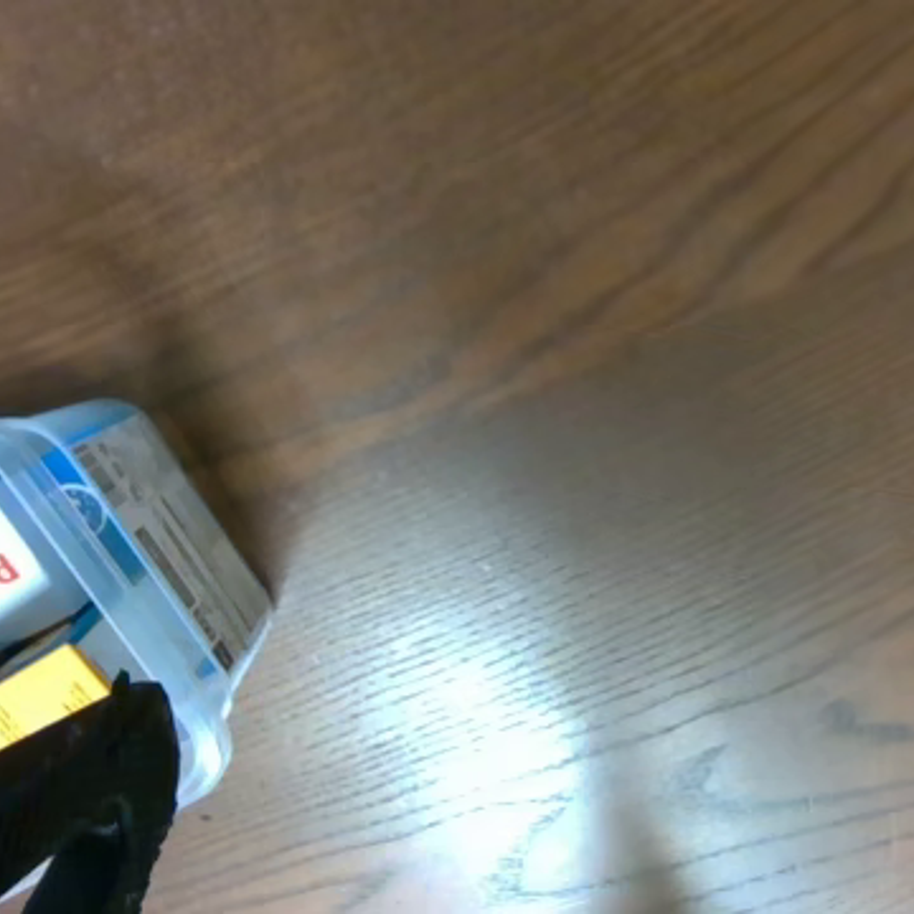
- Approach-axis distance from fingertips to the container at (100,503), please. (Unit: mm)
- ~148 mm.
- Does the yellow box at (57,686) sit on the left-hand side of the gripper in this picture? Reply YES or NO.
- YES.
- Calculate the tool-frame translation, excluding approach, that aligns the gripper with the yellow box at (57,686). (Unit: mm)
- 160 mm to the left, 96 mm down.
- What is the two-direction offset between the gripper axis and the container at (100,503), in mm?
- 148 mm to the left, 46 mm down.
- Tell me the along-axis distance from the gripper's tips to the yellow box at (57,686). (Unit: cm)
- ~12.3 cm.
